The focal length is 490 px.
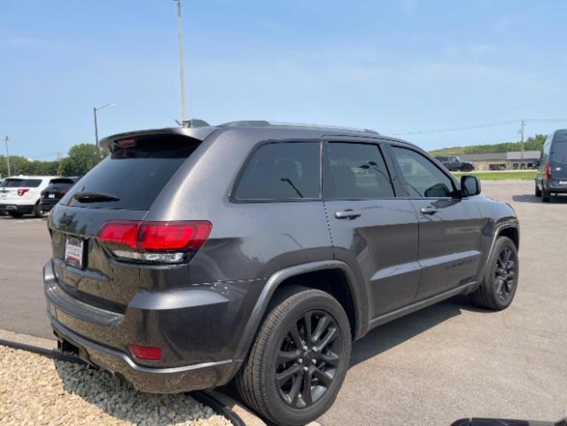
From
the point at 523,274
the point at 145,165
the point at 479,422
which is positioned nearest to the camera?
the point at 479,422

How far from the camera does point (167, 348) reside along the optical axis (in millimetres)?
2457

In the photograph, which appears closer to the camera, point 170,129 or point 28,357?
point 170,129

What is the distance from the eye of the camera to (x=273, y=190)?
295cm

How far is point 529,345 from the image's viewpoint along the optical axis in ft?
13.6

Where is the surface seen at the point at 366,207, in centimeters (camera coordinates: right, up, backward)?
(58, 4, -342)

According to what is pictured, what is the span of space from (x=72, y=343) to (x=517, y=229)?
4.58 metres

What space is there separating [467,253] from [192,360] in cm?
295

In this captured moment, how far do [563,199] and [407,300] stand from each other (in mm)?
16829

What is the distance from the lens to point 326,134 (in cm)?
347

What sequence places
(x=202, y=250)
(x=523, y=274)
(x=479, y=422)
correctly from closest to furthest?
(x=479, y=422) < (x=202, y=250) < (x=523, y=274)

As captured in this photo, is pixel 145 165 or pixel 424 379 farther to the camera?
pixel 424 379

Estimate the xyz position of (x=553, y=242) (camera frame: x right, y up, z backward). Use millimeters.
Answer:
(5055, -556, -9195)

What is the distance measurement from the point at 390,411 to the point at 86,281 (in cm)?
202

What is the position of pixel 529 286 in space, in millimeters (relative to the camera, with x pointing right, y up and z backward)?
(3052, -913, -6113)

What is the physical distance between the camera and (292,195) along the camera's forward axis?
9.96ft

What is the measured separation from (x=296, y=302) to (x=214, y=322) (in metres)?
0.55

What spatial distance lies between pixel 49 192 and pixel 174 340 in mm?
16554

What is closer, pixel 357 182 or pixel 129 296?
pixel 129 296

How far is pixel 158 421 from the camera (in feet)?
9.35

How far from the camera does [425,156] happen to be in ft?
14.4

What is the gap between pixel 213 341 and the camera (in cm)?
254

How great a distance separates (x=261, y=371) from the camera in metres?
2.70
